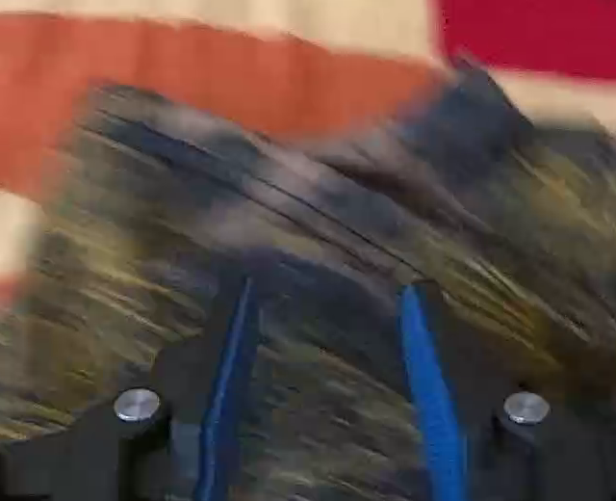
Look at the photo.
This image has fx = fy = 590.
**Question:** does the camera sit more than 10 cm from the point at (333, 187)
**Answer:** yep

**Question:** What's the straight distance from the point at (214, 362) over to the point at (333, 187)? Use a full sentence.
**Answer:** The estimated distance from the point at (333, 187) to the point at (214, 362) is 9.0 cm.

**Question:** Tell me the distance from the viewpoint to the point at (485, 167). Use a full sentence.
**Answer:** The depth of the point at (485, 167) is 17.7 cm.

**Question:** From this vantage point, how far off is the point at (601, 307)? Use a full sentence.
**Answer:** Measured from the camera, the point at (601, 307) is 17.7 cm away.

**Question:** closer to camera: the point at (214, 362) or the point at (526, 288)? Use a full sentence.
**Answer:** For the point at (214, 362) versus the point at (526, 288), closer to the camera is the point at (214, 362).

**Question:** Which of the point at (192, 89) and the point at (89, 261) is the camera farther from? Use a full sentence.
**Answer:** Of the point at (192, 89) and the point at (89, 261), the one sitting further away is the point at (192, 89).

